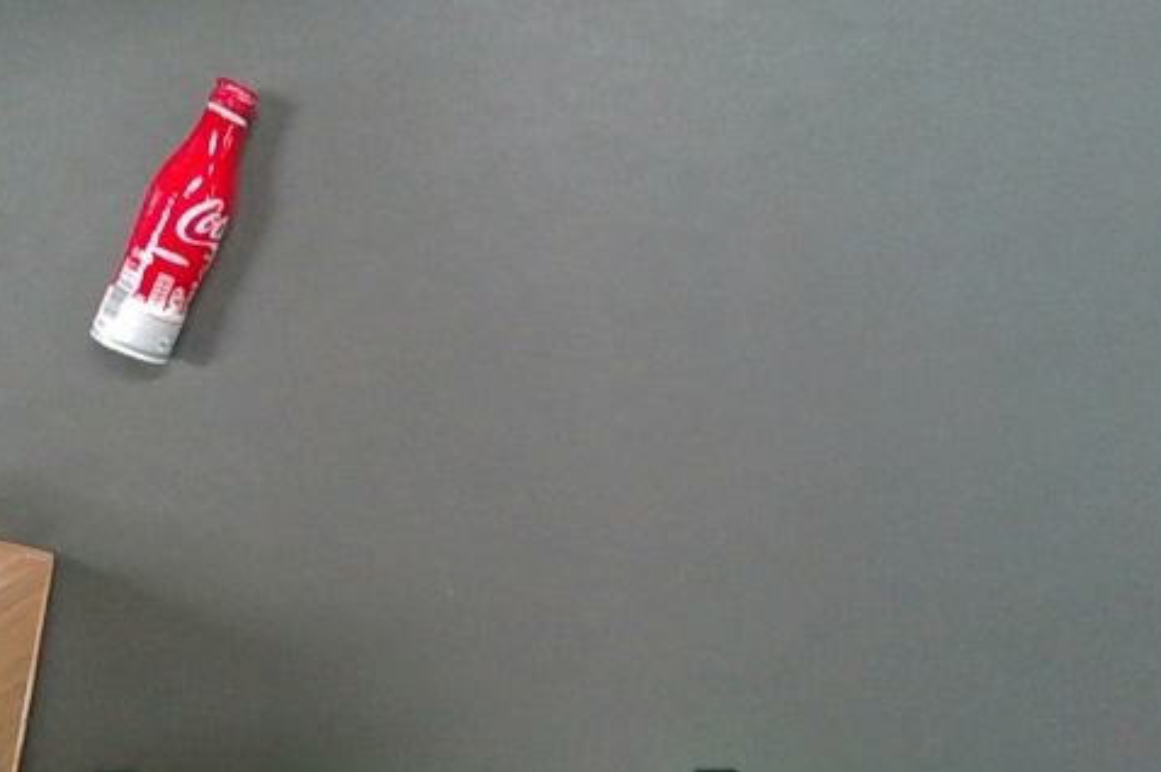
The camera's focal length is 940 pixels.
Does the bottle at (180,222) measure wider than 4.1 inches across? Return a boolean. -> false
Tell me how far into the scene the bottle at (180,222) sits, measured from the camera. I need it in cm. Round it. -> 59 centimeters
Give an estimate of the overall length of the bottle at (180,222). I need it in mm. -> 185 millimeters
